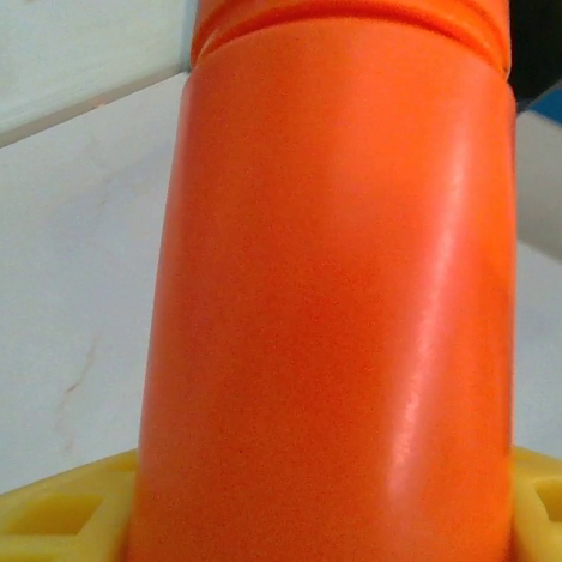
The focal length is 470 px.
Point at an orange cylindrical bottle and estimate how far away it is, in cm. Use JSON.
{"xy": [326, 414], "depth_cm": 5.3}
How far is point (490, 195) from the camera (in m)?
0.062
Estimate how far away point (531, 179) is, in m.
0.591
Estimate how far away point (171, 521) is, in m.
0.056
